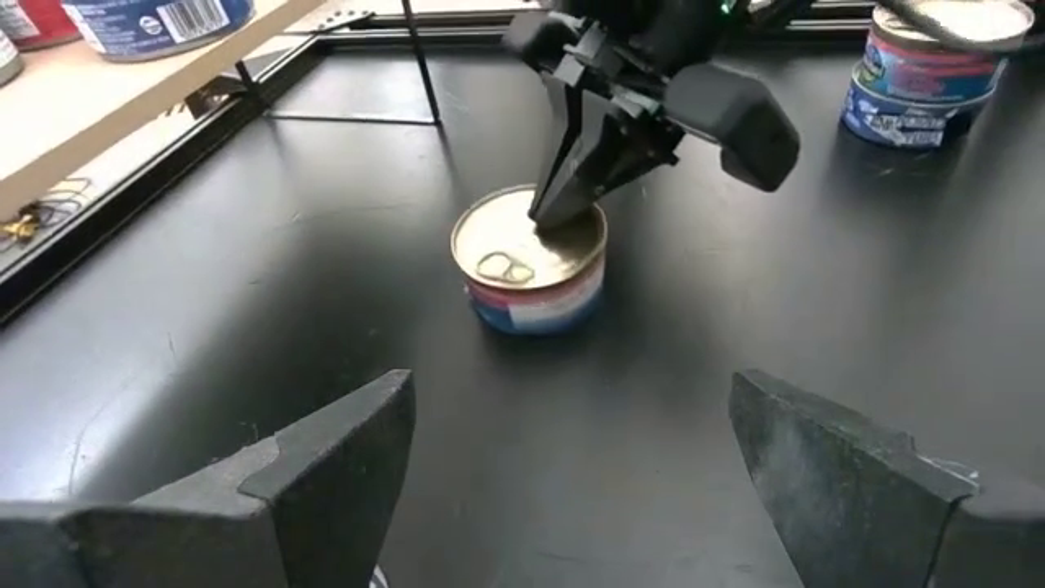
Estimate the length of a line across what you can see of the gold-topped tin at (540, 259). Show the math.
Real size ≈ 8.1 cm
Edge pixels: (454, 259), (604, 259)
Size in pixels = 604 − 454 = 150 px
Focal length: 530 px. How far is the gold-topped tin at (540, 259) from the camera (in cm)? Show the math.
Depth = focal length × real size / size in pixels = 530 × 8.1 / 150 = 28.6 cm
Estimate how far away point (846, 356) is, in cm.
26.2
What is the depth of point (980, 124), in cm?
37.3
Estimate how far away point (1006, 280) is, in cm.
28.0
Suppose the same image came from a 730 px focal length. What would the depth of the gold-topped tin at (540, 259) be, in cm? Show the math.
Depth = focal length × real size / size in pixels = 730 × 8.1 / 150 = 39.4 cm
